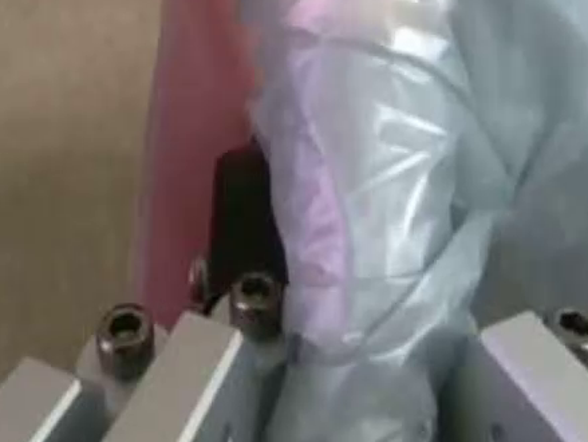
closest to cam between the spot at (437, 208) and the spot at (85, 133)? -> The spot at (437, 208).
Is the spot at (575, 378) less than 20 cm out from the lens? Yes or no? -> Yes.
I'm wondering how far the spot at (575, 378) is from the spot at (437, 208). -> Around 2.4 cm.
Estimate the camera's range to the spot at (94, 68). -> Around 41.8 cm.
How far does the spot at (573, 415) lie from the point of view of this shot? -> Around 8.2 cm.
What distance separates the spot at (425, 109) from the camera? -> Around 9.8 cm.
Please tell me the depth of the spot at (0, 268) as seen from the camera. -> Around 37.4 cm.
